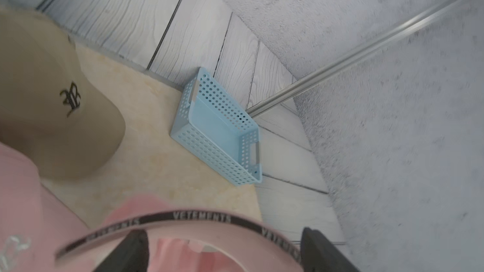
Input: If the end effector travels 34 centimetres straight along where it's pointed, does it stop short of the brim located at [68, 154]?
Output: No.
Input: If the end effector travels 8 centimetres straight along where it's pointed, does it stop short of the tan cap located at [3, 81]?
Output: Yes.
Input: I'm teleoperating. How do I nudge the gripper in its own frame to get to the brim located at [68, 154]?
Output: 21.9 centimetres left / 10.8 centimetres down / 19.8 centimetres forward.
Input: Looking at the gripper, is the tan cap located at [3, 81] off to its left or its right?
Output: Left.
